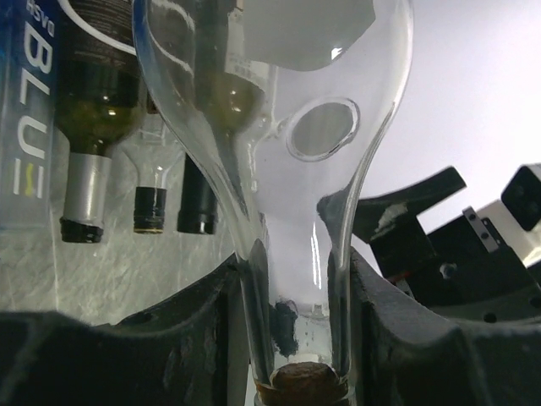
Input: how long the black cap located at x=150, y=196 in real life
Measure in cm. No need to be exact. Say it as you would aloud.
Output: Five centimetres.
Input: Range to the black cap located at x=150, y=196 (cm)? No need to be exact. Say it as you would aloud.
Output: Thirty-six centimetres.
